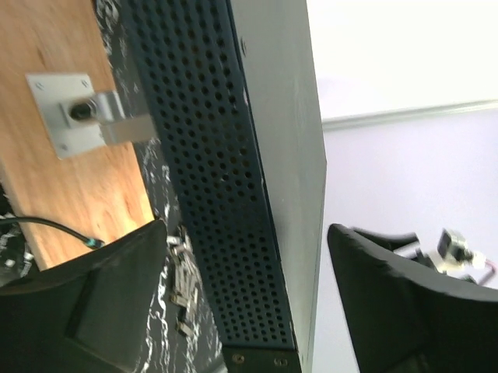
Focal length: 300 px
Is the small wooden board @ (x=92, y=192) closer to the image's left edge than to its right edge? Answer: yes
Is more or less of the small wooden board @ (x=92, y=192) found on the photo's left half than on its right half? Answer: more
